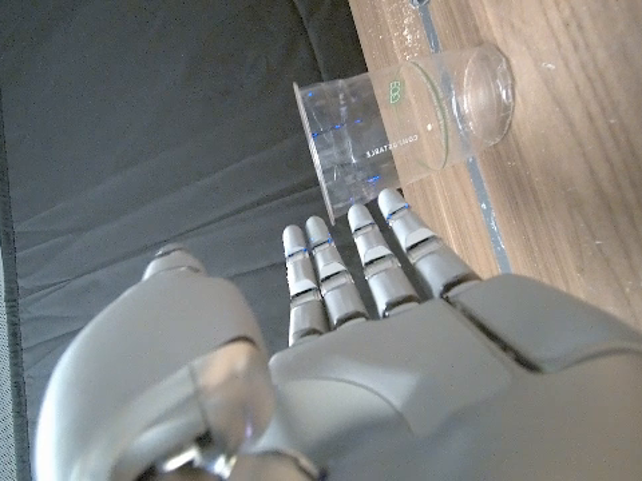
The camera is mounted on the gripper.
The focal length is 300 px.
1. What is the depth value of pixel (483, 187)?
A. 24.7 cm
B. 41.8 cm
A.
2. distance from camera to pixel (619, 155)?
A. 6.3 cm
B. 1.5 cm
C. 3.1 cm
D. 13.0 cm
D.
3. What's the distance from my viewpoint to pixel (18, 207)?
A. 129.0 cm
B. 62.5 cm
B.
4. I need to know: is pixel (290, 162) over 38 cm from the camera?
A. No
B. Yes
B.
